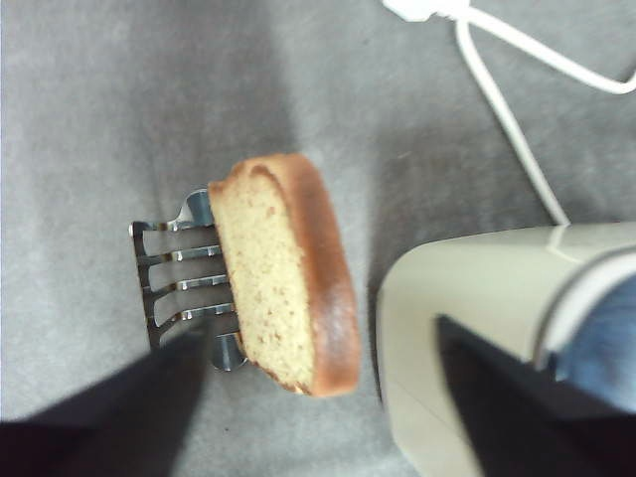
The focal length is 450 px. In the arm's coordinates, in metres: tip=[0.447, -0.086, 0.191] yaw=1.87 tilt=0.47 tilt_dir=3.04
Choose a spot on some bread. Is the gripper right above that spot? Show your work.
Bread: at (290, 282)
Where the gripper would land: (309, 319)
Error right in the image ~ -0.006 m
Error up in the image ~ 0.012 m
Image right, in the arm's axes = (cos(yaw), sin(yaw)) = (cos(1.87), sin(1.87)) = (-0.295, 0.956)
Image up, in the arm's axes = (-sin(yaw), cos(yaw)) = (-0.956, -0.295)
Move = error right * image right + error up * image up = -0.006 * (-0.295, 0.956) + 0.012 * (-0.956, -0.295) = (-0.010, -0.009) m
New position = tip + move = (0.447, -0.086) + (-0.010, -0.009) = (0.437, -0.095) m
Distance to move = sqrt((-0.010)**2 + (-0.009)**2) = 0.013 m
Lined up (within 0.02 m)? 0.013 < 0.02, so yes
